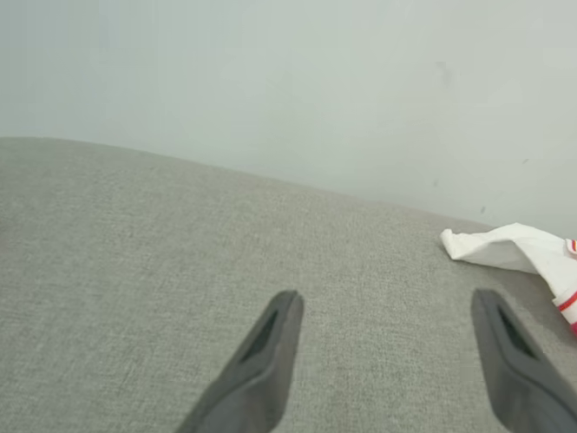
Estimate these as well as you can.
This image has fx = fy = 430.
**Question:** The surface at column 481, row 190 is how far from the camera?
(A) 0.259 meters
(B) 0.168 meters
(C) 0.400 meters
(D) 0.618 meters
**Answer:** (D)

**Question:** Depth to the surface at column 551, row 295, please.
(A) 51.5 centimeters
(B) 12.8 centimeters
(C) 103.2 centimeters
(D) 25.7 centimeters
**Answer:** (D)

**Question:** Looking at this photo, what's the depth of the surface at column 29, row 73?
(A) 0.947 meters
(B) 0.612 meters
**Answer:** (B)

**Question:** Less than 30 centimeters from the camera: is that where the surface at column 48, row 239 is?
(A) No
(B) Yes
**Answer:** (B)

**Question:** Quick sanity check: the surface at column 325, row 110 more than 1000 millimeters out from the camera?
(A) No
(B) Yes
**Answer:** (A)

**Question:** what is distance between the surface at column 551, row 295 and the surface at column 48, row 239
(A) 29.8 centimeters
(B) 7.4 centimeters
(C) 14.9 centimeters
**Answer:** (A)

